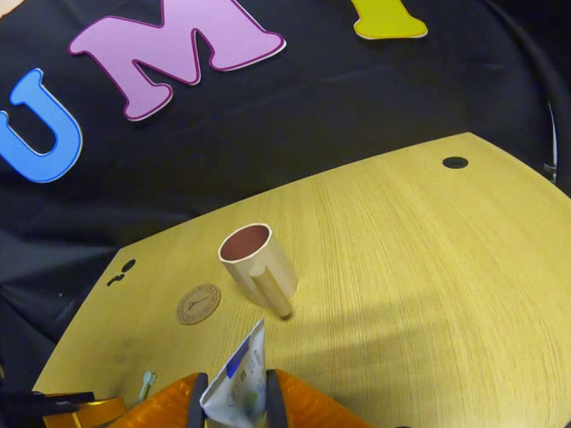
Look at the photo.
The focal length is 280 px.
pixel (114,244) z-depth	31 inches
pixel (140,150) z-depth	21 inches
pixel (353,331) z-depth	11 inches
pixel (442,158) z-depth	20 inches
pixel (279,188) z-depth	27 inches
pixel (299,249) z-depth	18 inches
